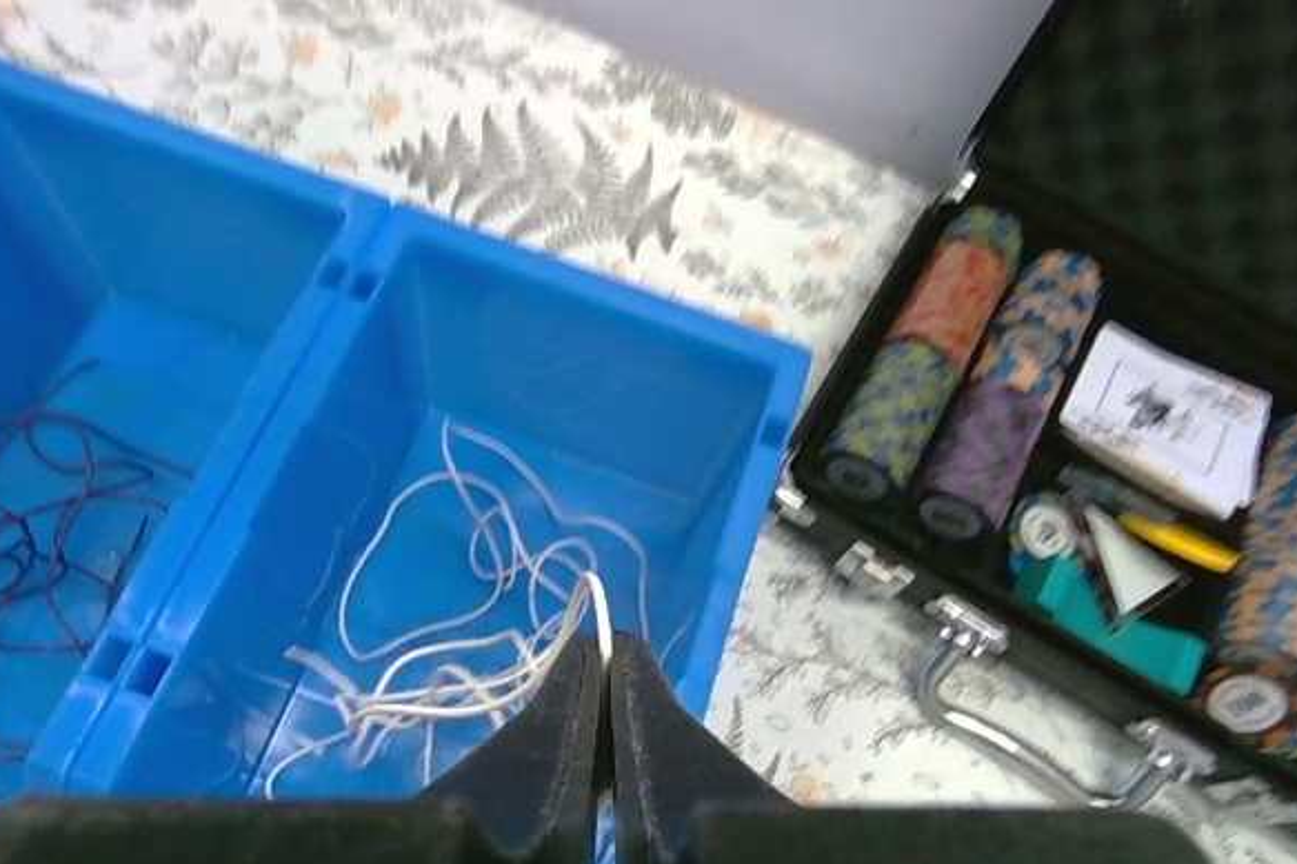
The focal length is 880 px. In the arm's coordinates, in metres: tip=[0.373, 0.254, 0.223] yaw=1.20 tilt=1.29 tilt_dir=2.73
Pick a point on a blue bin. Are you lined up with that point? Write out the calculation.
Blue bin: at (94, 243)
Where the gripper would land if lowered straight down: (546, 803)
Gap right in the picture ≈ -0.194 m
Gap up in the picture ≈ 0.210 m
Picture right, in the arm's axes = (cos(yaw), sin(yaw)) = (cos(1.20), sin(1.20)) = (0.362, 0.932)
Picture up, in the arm's axes = (-sin(yaw), cos(yaw)) = (-0.932, 0.362)
Move = gap right × picture right + gap up × picture up = -0.194 × (0.362, 0.932) + 0.210 × (-0.932, 0.362) = (-0.266, -0.105) m
Target = tip + move = (0.373, 0.254) + (-0.266, -0.105) = (0.107, 0.149) m
Distance to move = √((-0.266)² + (-0.105)²) = 0.286 m
Lined up (within 0.02 m)? 0.286 ≥ 0.02, so no
